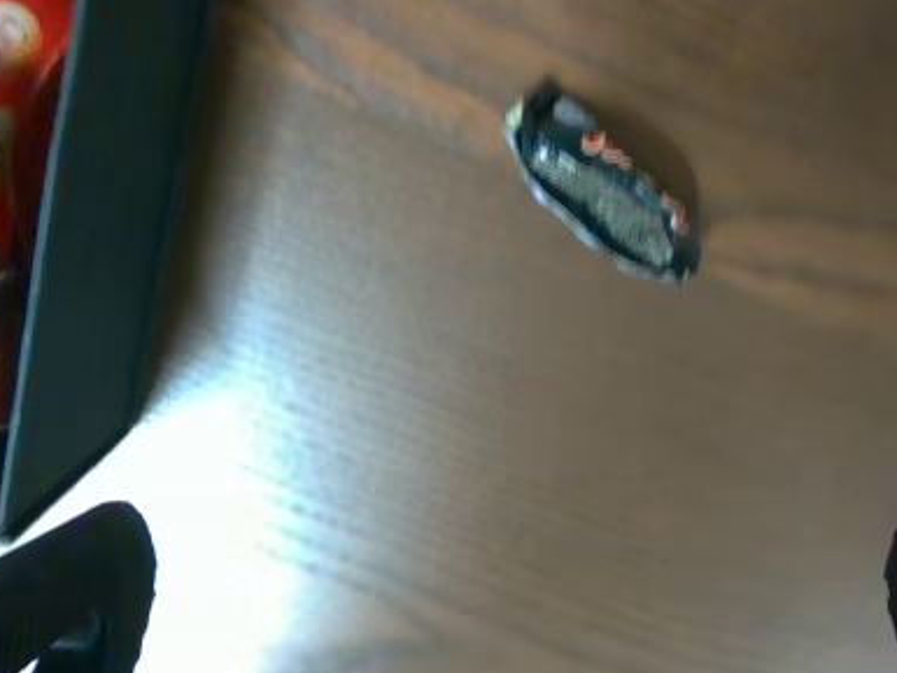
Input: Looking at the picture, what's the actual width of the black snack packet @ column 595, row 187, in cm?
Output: 3.2 centimeters.
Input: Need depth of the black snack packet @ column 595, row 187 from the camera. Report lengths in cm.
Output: 25.3 centimeters.
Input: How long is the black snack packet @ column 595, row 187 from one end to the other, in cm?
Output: 8.2 centimeters.
